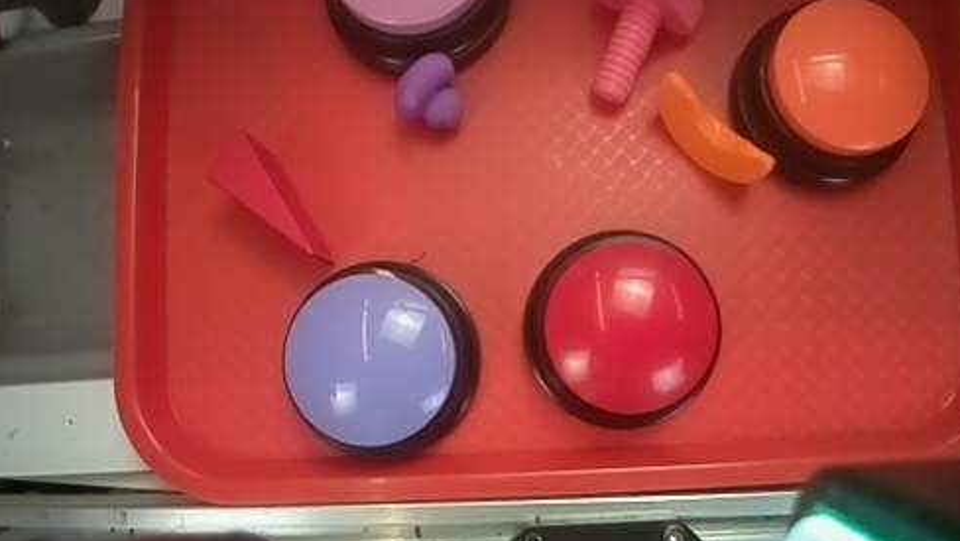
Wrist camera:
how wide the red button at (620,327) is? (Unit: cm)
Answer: Close to 8.3 cm.
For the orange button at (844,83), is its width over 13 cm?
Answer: No
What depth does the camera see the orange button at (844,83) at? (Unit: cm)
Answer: 27.7 cm from the camera.
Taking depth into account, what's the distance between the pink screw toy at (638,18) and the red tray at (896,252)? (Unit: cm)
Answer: Close to 16.2 cm.
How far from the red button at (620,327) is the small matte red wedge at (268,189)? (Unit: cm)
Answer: My estimate is 15.9 cm.
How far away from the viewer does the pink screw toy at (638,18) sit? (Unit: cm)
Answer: I'd estimate 28.5 cm.
